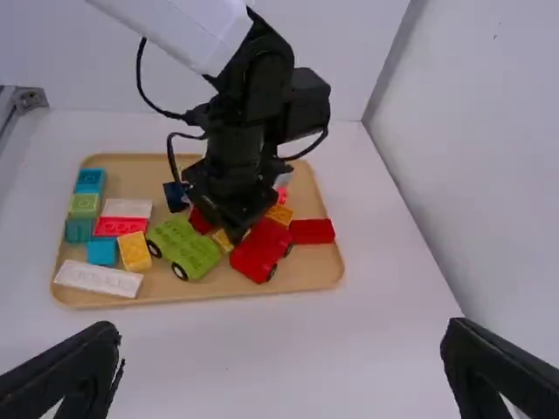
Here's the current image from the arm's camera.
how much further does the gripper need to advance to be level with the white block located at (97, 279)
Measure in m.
approx. 0.266 m
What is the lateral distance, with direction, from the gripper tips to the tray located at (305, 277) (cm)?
right 3.3 cm
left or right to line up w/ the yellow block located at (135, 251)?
left
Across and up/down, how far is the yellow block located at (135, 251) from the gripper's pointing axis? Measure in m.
left 0.188 m, down 0.163 m
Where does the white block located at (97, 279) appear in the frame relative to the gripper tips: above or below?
above
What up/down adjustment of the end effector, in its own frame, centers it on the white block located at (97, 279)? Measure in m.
down 0.180 m
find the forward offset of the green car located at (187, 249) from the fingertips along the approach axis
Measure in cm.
approx. 31.5 cm
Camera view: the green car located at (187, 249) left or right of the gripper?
left
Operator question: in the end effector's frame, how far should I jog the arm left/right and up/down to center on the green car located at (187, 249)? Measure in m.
left 0.125 m, down 0.166 m
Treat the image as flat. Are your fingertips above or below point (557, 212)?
below
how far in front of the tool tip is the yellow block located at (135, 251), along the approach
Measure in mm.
approx. 302 mm
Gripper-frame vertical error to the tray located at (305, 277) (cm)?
down 21.9 cm
